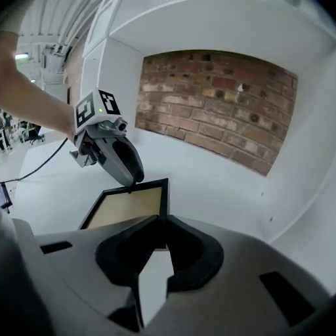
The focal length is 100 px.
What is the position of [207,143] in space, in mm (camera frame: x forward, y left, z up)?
(473, -195, 119)

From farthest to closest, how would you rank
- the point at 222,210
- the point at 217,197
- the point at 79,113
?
the point at 217,197 > the point at 222,210 > the point at 79,113

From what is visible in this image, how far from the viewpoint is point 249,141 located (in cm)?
36.7

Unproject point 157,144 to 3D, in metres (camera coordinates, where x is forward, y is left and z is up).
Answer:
(0.512, 0.057, 0.123)

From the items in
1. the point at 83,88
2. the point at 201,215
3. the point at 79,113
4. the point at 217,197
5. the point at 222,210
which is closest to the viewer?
the point at 79,113

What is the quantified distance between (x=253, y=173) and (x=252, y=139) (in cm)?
15.5

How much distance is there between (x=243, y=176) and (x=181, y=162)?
26.8 centimetres

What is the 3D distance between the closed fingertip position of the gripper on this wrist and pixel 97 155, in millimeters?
148

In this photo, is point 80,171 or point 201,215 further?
point 80,171

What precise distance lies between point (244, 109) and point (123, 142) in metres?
0.487

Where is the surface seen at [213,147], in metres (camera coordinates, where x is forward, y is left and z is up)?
(0.462, -0.225, 0.101)

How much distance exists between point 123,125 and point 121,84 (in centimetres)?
36.0

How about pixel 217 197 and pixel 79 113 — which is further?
pixel 217 197

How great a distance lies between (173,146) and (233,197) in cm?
33.5

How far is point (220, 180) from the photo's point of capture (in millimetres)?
376

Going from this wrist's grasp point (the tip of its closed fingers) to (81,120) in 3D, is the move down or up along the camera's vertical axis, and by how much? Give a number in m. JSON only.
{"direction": "up", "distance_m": 0.137}

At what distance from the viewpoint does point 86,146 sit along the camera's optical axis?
156mm

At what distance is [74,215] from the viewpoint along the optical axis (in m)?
0.152

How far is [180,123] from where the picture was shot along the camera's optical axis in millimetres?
501

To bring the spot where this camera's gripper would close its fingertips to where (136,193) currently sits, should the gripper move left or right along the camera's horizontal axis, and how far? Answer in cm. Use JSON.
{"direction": "left", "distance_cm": 3.8}

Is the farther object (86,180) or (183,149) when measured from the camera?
(183,149)

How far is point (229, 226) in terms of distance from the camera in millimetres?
202

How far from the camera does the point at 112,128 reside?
0.570 ft

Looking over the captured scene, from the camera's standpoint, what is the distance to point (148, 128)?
2.028ft

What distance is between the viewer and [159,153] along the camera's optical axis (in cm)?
47.4

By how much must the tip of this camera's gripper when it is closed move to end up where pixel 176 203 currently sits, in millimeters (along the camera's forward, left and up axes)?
(134, -36, -36)

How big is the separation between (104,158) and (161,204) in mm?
125
